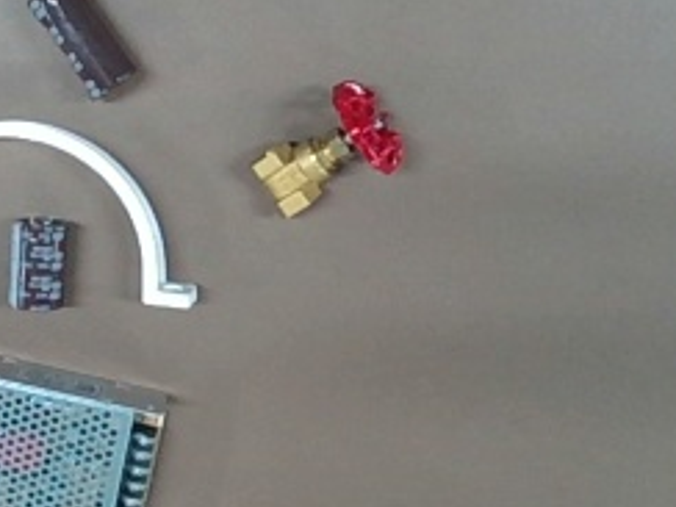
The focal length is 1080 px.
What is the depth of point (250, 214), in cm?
58.6
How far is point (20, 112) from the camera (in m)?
0.580
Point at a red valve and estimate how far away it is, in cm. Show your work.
Pixel: (367, 128)
Endpoints: (339, 84), (394, 170)
Apparent size = sqrt((394 - 339)**2 + (170 - 84)**2) = 102 px
Real size ~ 5.1 cm
Distance from the camera = focal length * real size / apparent size = 1080 * 5.1 / 102 = 54.0 cm
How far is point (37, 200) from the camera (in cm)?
58.9
